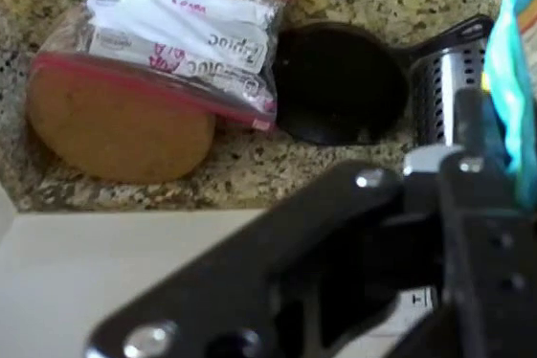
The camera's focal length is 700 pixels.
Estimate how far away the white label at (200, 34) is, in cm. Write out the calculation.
Actual size ≈ 15.1 cm
Edges: (92, 12), (268, 49)
Apparent size = √((268 − 92)² + (49 − 12)²) = 180 px
Depth = focal length × actual size ÷ apparent size = 700 × 15.1 ÷ 180 = 58.7 cm
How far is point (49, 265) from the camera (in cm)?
69.8
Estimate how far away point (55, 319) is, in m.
0.654
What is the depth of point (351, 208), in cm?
11.3
